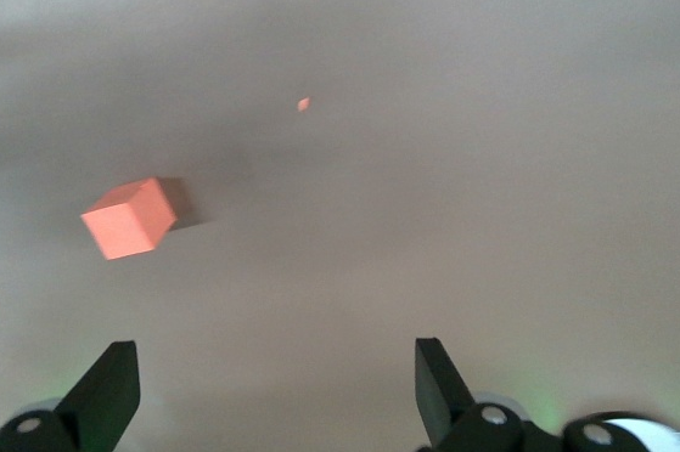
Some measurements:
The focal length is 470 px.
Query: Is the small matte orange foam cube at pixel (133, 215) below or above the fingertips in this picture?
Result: above
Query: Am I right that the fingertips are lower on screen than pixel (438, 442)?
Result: no
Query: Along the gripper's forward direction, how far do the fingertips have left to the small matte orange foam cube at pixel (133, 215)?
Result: 0.314 meters
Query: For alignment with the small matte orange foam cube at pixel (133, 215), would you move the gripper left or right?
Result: left
